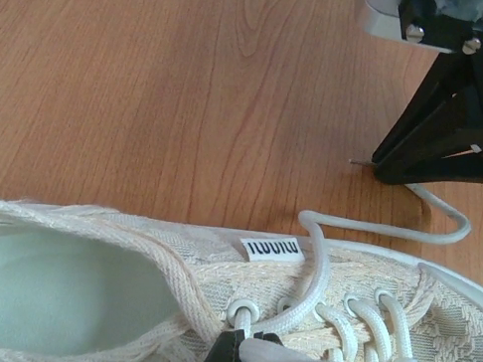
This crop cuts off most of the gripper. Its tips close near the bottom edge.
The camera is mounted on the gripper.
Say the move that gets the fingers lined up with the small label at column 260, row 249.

0.1 inches right, 0.4 inches up

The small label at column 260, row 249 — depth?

4.9 inches

